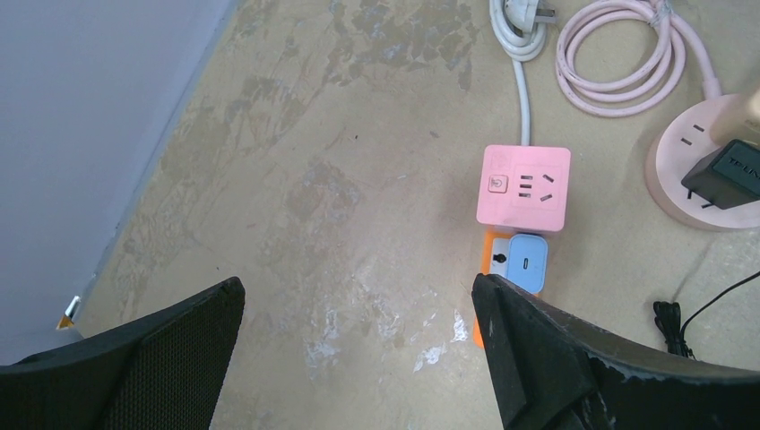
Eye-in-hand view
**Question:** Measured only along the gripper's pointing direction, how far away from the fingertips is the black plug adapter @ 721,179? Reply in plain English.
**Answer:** It's 0.099 m.

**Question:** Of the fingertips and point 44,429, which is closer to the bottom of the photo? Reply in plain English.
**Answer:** Point 44,429 is nearer the bottom of the photo than the fingertips.

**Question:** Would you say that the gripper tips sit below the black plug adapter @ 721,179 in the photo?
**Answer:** Yes.

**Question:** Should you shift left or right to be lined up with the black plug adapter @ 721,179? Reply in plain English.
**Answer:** Right, that's it.

